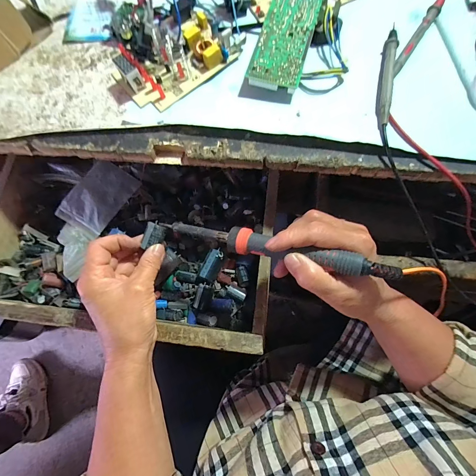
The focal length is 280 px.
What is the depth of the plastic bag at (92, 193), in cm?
39.4
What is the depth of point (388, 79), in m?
0.279
